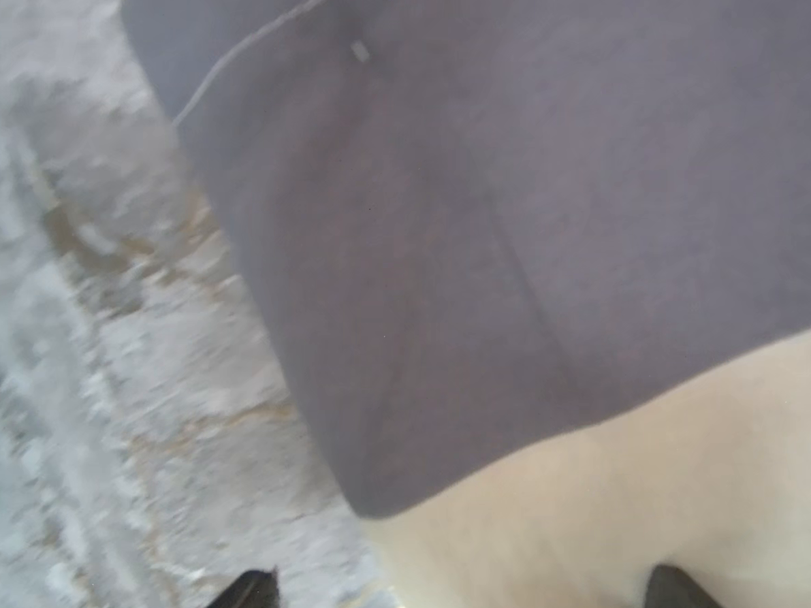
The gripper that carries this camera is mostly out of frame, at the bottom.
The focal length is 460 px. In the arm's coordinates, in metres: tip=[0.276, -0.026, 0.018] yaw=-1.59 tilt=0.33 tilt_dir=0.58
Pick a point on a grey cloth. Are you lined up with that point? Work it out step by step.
Grey cloth: at (652, 147)
Spot straight below the gripper: (483, 567)
Gap right in the picture ≈ 0.029 m
Gap up in the picture ≈ 0.084 m
Picture right, in the arm's axes = (cos(yaw), sin(yaw)) = (cos(-1.59), sin(-1.59)) = (-0.019, -1.000)
Picture up, in the arm's axes = (-sin(yaw), cos(yaw)) = (1.000, -0.019)
Move = gap right × picture right + gap up × picture up = 0.029 × (-0.019, -1.000) + 0.084 × (1.000, -0.019) = (0.083, -0.031) m
New position = tip + move = (0.276, -0.026) + (0.083, -0.031) = (0.359, -0.057) m
Distance to move = √(0.083² + (-0.031)²) = 0.089 m
Lined up (within 0.02 m)? 0.089 ≥ 0.02, so no
